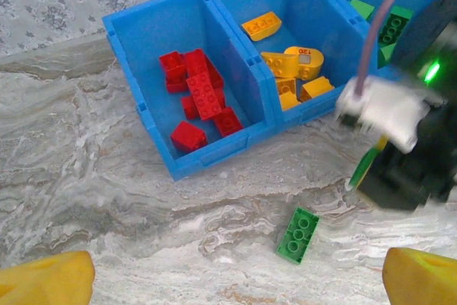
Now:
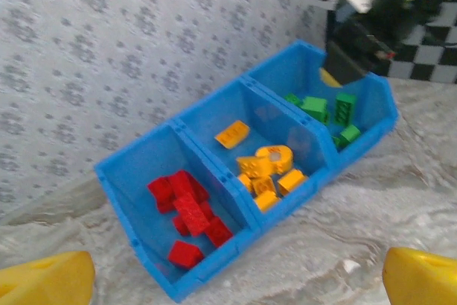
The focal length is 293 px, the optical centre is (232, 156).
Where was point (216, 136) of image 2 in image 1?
[243, 24]
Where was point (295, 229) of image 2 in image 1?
[305, 139]
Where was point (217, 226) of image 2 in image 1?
[228, 116]
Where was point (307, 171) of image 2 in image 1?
[334, 83]
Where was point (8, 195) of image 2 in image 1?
out of view
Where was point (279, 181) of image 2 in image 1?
[304, 85]
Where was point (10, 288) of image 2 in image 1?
on the gripper
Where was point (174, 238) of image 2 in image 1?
[179, 119]
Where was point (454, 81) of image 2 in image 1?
out of view
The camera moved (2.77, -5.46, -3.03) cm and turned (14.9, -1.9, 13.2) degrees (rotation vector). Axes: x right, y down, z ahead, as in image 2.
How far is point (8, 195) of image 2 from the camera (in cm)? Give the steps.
Match in image 1: out of view, so can't triangulate
Depth by eye ~ 59.0 cm
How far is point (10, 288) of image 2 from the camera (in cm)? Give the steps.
Match in image 1: it moves with the camera, so can't triangulate
Depth by eye ~ 6.9 cm
